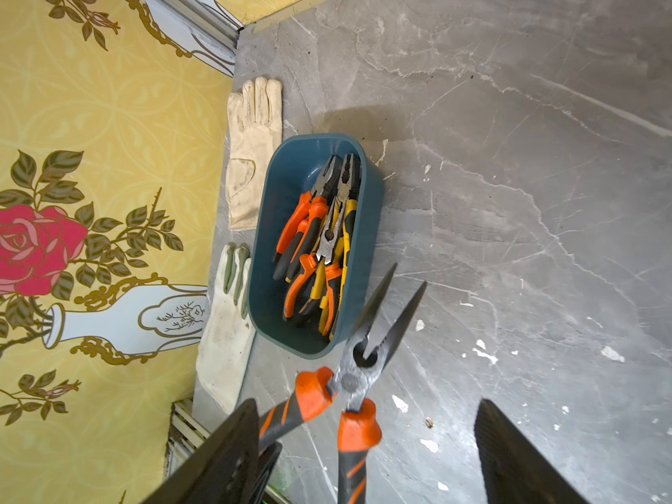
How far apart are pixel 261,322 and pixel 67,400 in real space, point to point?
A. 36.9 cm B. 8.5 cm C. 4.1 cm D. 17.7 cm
A. 36.9 cm
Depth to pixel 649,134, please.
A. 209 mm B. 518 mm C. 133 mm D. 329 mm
A. 209 mm
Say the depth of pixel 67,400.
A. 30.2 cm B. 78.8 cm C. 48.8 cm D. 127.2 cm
C. 48.8 cm
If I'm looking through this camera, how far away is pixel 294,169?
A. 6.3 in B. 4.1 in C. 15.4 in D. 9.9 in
C. 15.4 in
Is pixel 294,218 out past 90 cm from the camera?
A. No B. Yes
A. No
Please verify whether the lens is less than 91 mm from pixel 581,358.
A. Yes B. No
B. No
